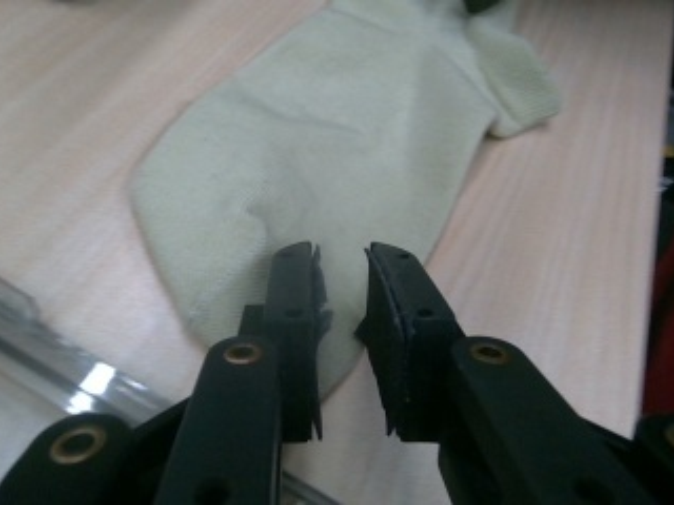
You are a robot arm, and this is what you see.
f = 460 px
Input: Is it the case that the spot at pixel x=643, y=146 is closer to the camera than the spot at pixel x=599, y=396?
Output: No
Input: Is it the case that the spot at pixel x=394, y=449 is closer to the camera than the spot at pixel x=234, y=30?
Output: Yes
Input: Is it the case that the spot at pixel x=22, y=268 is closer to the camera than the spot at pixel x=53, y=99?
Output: Yes
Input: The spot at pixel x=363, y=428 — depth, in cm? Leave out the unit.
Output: 10.5
